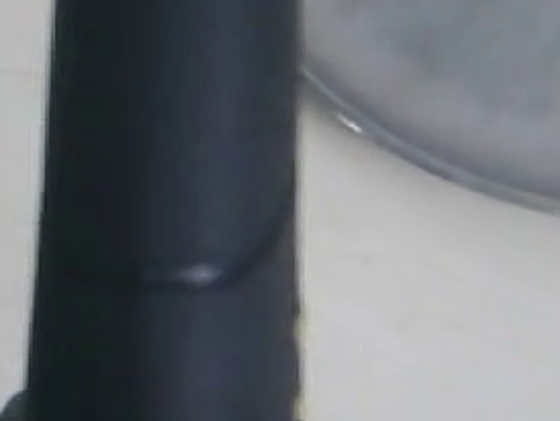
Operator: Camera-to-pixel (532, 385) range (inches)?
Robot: 10.2 in.
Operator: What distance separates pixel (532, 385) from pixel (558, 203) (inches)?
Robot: 1.8 in.
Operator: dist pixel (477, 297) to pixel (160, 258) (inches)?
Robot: 7.8 in.
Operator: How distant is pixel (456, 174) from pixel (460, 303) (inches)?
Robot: 1.3 in.
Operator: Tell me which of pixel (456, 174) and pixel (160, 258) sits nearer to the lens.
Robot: Pixel (160, 258).
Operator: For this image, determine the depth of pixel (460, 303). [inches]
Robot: 10.6 in.
